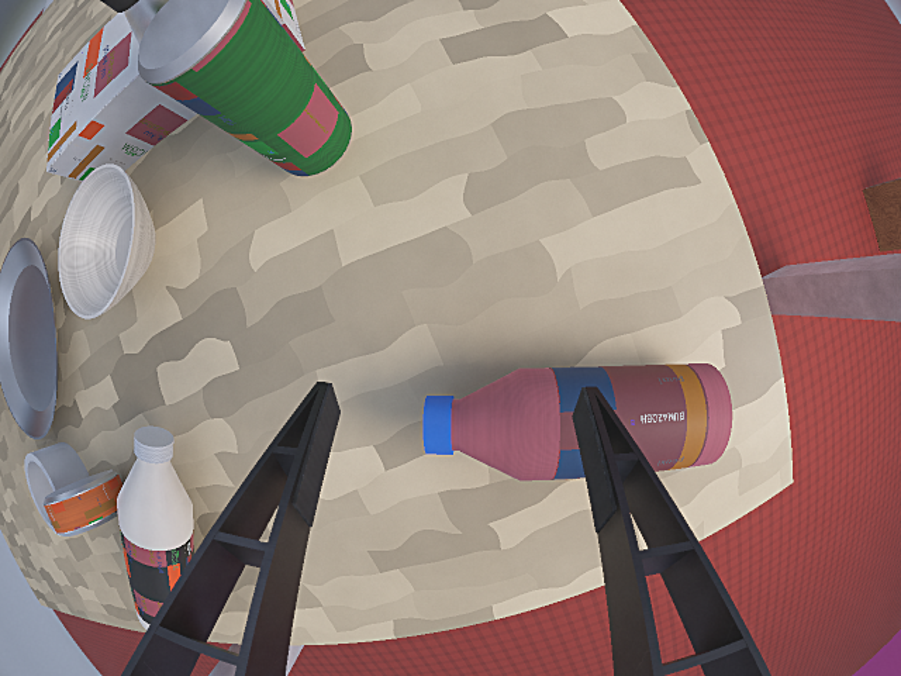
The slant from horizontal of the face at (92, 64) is 0°.
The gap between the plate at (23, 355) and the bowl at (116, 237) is 7.2 centimetres.
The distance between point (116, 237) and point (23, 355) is 24.7 centimetres.
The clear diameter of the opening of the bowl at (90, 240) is 10.7 centimetres.
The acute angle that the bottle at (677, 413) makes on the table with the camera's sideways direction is 1°.
